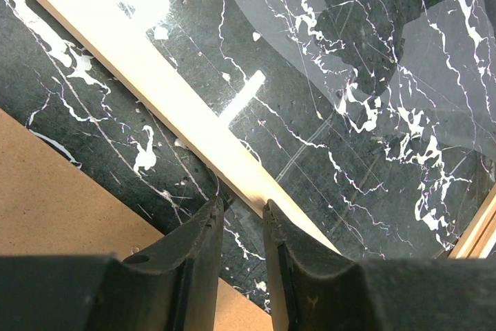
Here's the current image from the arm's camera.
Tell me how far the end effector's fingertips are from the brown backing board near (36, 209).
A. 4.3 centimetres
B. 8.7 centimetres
B
